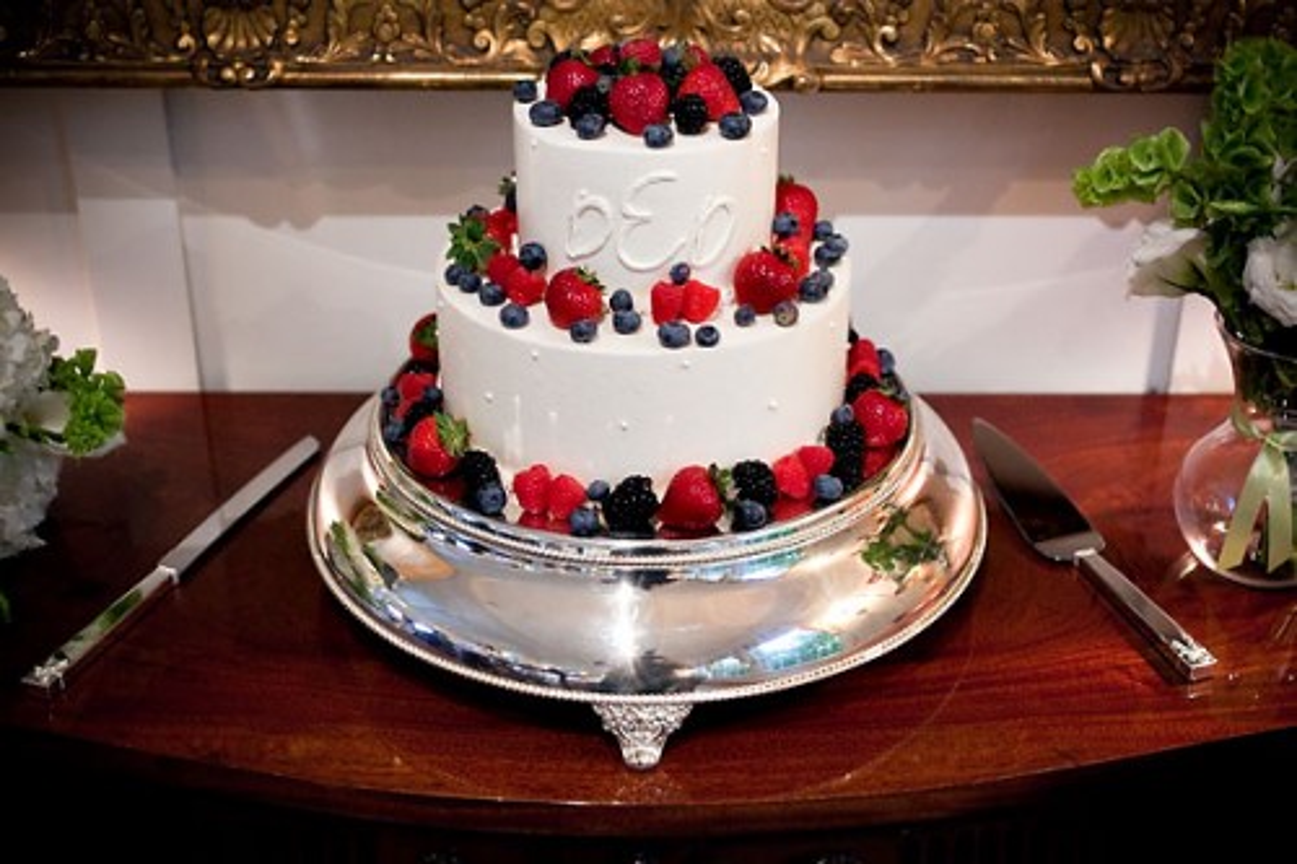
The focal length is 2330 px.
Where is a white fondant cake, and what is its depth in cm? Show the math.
Position in the image: (647, 320)
Opposite edges: (626, 533), (678, 50)
Apparent size = √((678 − 626)² + (533 − 50)²) = 486 px
Real size ≈ 28.1 cm
Depth = focal length × real size / apparent size = 2330 × 28.1 / 486 = 134.7 cm
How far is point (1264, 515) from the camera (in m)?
1.458
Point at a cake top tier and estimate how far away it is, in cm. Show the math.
Position in the image: (644, 164)
Opposite edges: (514, 154), (776, 172)
Apparent size = √((776 − 514)² + (172 − 154)²) = 263 px
Real size ≈ 15.1 cm
Depth = focal length × real size / apparent size = 2330 × 15.1 / 263 = 133.8 cm
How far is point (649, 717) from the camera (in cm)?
129.8
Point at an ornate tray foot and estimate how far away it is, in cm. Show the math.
Position in the image: (642, 727)
Opposite edges: (608, 730), (688, 714)
Apparent size = √((688 − 608)² + (730 − 714)²) = 82 px
Real size ≈ 4.6 cm
Depth = focal length × real size / apparent size = 2330 × 4.6 / 82 = 130.7 cm
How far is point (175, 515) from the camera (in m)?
1.544
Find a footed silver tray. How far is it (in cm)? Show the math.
Position in the image: (647, 590)
Opposite edges: (325, 579), (963, 585)
Apparent size = √((963 − 325)² + (585 − 579)²) = 638 px
Real size ≈ 36.3 cm
Depth = focal length × real size / apparent size = 2330 × 36.3 / 638 = 132.6 cm
